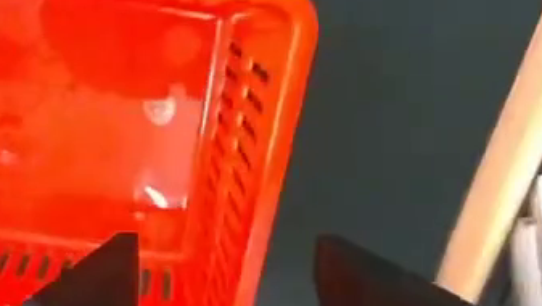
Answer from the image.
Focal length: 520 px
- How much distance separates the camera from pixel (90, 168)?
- 168 millimetres
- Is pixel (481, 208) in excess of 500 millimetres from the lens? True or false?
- False
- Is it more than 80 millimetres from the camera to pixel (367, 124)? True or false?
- True
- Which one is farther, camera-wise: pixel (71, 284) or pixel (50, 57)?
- Pixel (50, 57)
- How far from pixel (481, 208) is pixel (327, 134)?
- 63 millimetres
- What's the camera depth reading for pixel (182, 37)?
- 157 millimetres
